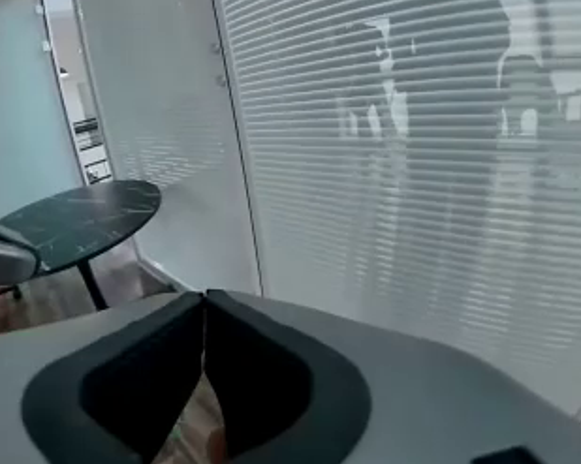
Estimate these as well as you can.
In this image, the depth of the spot at (273, 132) is roughly 0.732 m.
In this image, the depth of the spot at (407, 46) is roughly 0.474 m.
In this image, the depth of the spot at (209, 102) is roughly 0.785 m.
